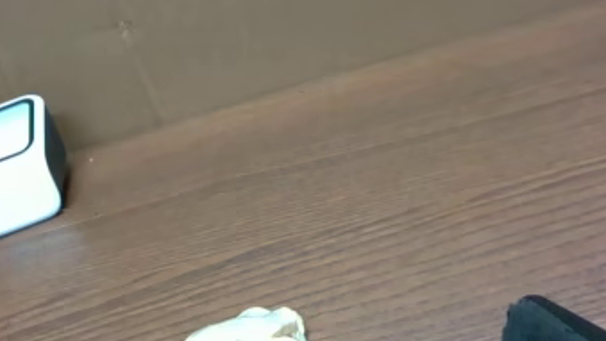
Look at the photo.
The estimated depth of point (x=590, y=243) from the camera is 344 millimeters.
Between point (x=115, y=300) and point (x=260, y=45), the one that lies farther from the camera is point (x=260, y=45).
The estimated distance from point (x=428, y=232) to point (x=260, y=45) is 298 millimeters.
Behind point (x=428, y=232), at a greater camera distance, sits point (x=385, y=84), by 188 millimeters.
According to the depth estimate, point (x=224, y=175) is 513 millimeters from the camera.
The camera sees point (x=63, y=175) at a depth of 563 millimeters.
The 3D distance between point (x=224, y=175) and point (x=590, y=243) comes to 285 millimeters.
